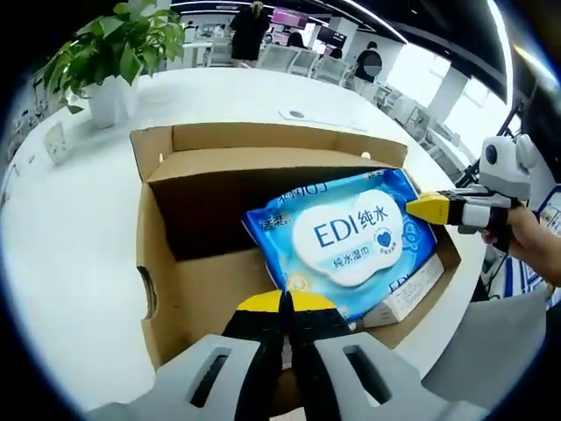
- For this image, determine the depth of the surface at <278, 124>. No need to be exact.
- Approximately 11in.
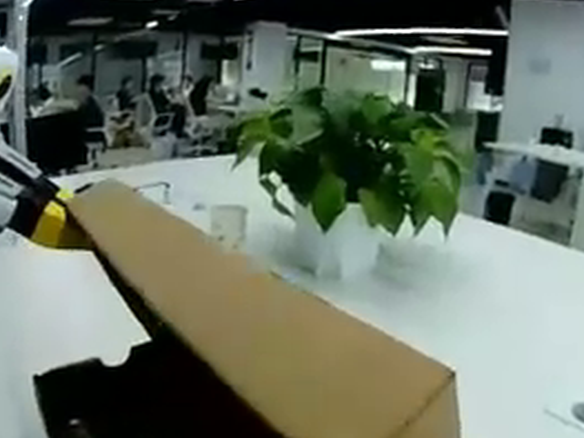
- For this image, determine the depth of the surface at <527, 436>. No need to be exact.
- Approximately 15in.
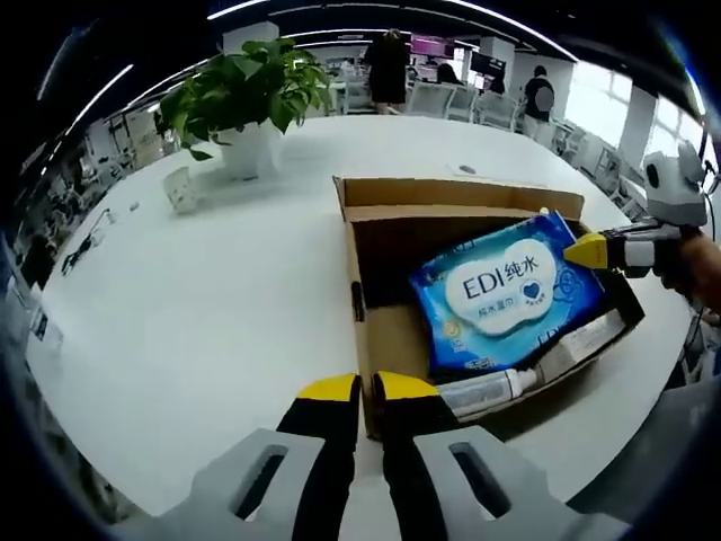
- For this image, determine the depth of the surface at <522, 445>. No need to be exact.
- Approximately 5in.
